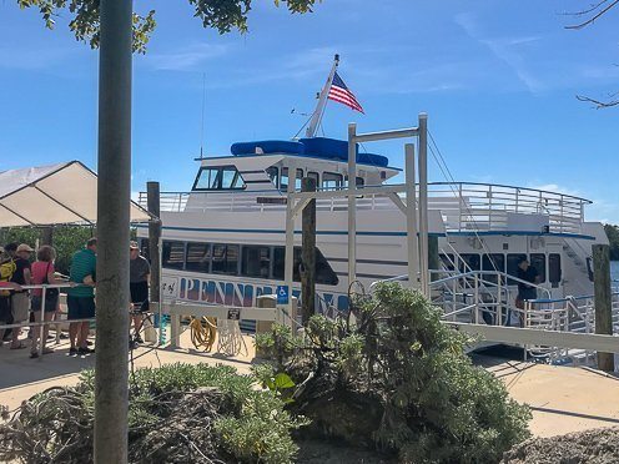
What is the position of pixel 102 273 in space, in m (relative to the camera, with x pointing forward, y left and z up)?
(2.52, 0.80, -0.16)

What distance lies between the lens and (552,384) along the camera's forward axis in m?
8.47

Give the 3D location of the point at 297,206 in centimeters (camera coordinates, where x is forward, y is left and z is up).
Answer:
(983, 18, 39)

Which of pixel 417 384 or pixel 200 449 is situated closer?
pixel 200 449

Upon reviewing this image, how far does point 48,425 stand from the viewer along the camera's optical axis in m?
4.13

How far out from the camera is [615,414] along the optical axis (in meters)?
6.86

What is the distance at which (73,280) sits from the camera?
9506 mm

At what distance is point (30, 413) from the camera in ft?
13.6

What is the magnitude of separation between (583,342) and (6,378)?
686cm

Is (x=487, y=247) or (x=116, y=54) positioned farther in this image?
(x=487, y=247)

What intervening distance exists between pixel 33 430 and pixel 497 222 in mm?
12331

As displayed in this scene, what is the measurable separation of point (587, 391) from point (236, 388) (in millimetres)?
5375

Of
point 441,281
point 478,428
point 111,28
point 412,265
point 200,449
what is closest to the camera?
point 111,28

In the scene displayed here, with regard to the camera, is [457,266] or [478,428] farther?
[457,266]

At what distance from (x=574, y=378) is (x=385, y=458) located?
4.86m

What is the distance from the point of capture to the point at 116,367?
100 inches

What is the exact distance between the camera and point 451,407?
15.6ft

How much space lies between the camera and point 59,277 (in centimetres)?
1160

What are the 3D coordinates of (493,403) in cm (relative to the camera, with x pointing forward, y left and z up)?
(506, -143, -133)

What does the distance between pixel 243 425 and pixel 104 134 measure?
7.25 ft

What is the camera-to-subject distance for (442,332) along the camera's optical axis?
500cm

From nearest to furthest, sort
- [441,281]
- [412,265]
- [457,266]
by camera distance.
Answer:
[412,265] < [441,281] < [457,266]

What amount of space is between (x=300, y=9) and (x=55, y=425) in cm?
301
